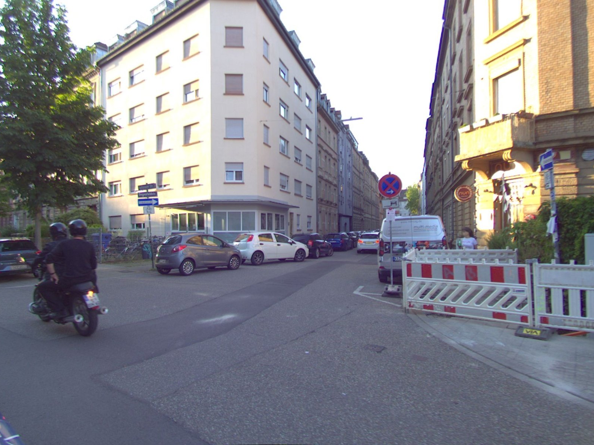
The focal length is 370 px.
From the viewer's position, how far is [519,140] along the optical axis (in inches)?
491

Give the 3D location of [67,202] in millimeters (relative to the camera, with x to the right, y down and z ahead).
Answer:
(-10231, -870, 15912)

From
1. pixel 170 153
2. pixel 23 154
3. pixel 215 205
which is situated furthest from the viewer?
pixel 170 153

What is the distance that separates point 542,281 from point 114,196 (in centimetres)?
3203

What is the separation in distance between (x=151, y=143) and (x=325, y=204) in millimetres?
21220

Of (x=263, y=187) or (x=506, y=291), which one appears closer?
(x=506, y=291)

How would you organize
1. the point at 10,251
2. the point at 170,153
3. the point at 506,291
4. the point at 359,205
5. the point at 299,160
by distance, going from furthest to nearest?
1. the point at 359,205
2. the point at 299,160
3. the point at 170,153
4. the point at 10,251
5. the point at 506,291

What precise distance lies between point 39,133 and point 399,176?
1342cm

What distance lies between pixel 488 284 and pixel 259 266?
11.3 m

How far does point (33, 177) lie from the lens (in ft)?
43.9

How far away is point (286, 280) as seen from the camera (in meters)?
11.2

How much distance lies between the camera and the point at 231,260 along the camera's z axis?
47.9ft

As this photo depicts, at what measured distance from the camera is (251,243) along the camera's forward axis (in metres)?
16.5

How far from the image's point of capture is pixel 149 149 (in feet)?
90.3

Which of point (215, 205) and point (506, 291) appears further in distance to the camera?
point (215, 205)

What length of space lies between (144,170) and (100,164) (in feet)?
47.4

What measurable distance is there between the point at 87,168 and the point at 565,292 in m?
14.8

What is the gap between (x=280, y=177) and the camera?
2825cm

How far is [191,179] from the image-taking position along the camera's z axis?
963 inches

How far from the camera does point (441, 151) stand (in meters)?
33.2

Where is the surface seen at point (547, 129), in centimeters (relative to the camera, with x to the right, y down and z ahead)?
(817, -294, 1261)

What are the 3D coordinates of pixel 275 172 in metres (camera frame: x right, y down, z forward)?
(-1.58, -3.52, 26.81)
